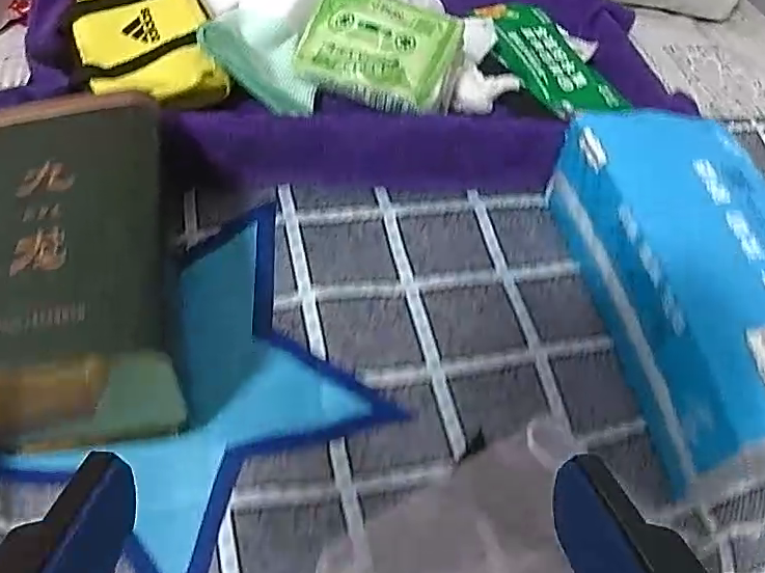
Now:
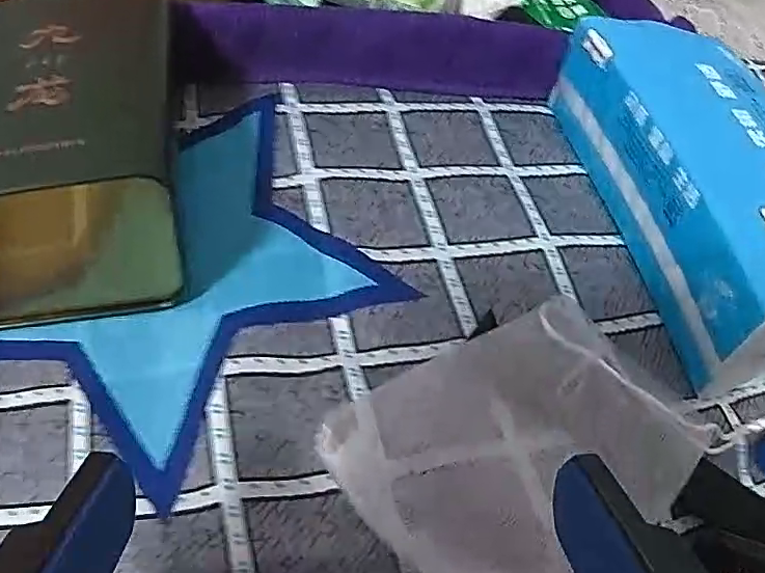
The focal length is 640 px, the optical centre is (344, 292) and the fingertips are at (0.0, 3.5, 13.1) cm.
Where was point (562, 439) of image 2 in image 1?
[542, 559]
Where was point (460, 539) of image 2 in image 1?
out of view
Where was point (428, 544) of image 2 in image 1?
out of view
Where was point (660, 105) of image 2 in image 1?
[652, 217]
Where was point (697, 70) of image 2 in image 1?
[693, 169]
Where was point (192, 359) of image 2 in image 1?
[201, 491]
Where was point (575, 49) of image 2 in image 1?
[571, 146]
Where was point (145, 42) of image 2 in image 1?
[136, 179]
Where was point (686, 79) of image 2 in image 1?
[681, 182]
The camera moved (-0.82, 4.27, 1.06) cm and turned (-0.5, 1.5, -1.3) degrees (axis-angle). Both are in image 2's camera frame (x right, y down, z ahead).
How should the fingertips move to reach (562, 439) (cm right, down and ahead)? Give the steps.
Match in image 1: (542, 559)
Lens distortion: too large to triangulate
Depth by eye ≈ 18.4 cm
Right of the camera ≈ 6.7 cm
Down from the camera ≈ 4.5 cm
Offset = (right, down, depth) - fingertips = (6.7, 4.5, 18.4) - (0.0, 3.5, 13.1) = (6.7, 1.0, 5.3) cm
Would closing now pinch that exact spot? no
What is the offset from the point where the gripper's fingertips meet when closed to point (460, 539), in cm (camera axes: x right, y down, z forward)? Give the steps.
Match in image 1: out of view, so can't triangulate
Depth by eye ≈ 16.4 cm
Right of the camera ≈ 3.2 cm
Down from the camera ≈ 6.7 cm
Offset = (right, down, depth) - fingertips = (3.2, 6.7, 16.4) - (0.0, 3.5, 13.1) = (3.2, 3.2, 3.3) cm
Would closing now pinch that exact spot? no
